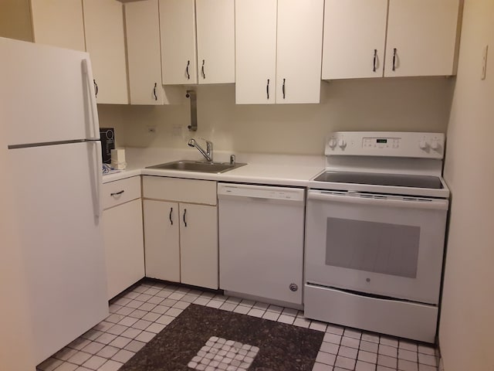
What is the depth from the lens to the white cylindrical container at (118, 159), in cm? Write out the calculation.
Edges: (118, 148), (118, 170)
True span across the line of sight ≈ 16.0 cm
Span in the image = 170 − 148 = 22 px
Focal length ≈ 370 px
Distance from the camera = focal length × true span / span in the image = 370 × 16.0 / 22 = 269.1 cm
